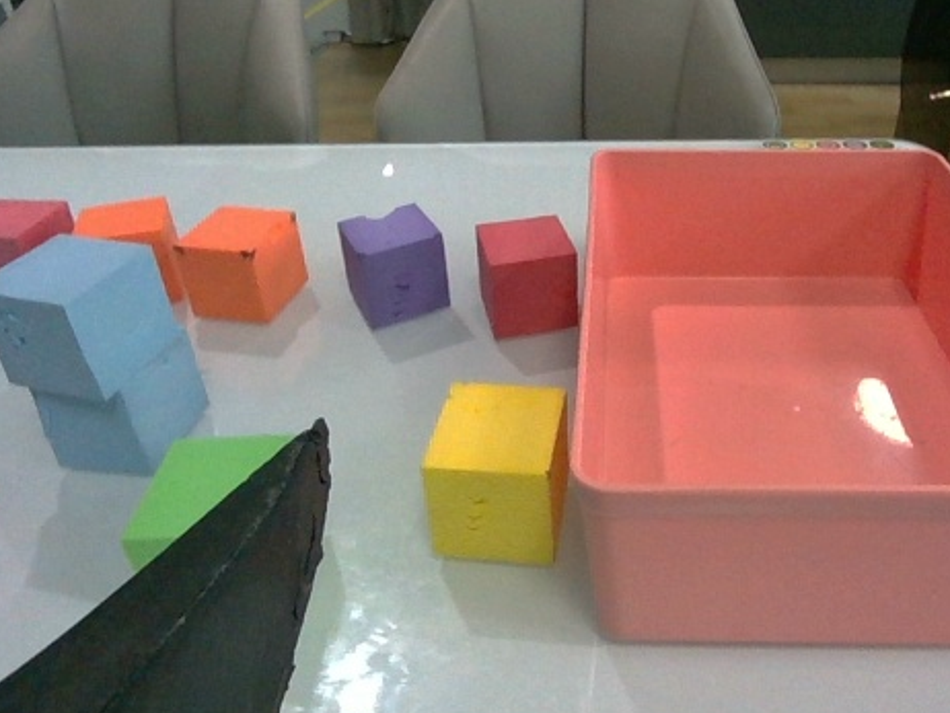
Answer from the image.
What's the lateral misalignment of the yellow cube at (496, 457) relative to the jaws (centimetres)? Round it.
left by 4
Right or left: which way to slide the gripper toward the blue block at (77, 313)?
left
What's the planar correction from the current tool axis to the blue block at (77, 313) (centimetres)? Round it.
left by 25, down by 15
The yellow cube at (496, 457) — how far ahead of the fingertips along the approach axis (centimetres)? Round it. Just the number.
21
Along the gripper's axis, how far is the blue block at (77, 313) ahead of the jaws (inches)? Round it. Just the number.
10
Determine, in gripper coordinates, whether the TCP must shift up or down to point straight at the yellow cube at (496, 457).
down
